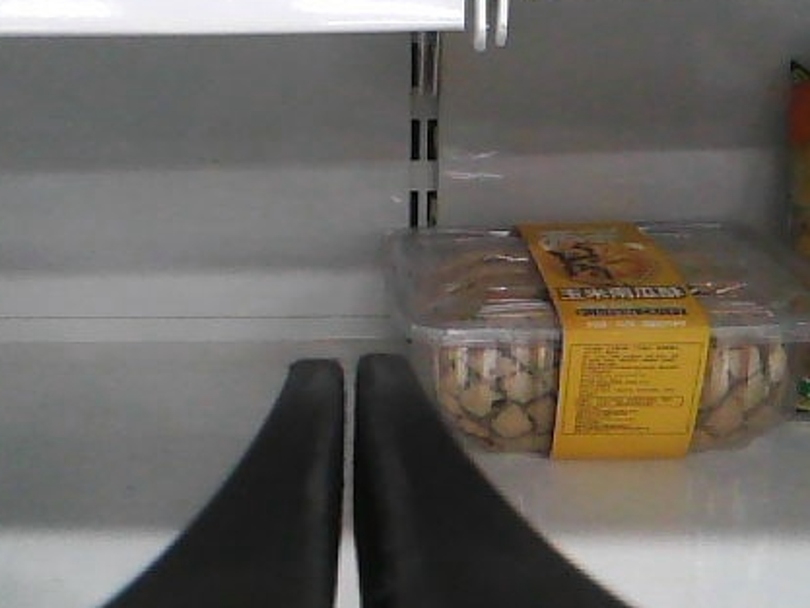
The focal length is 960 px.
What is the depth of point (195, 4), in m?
0.251
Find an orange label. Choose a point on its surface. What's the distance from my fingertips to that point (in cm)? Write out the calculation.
Where the fingertips would meet: at (347, 427), depth ≈ 12.0 cm
Orange label: at (636, 346), depth ≈ 48.3 cm
Forward = object depth - fingertip depth = 48.3 - 12.0 = 36.3 cm
Right of the fingertips ≈ 14.5 cm
Down from the fingertips ≈ 4.9 cm
Straight-line distance = √(forward² + right² + down²) = √(36.3² + 14.5² + 4.9²) = 39.4 cm
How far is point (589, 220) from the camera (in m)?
0.635
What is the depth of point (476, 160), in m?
0.628
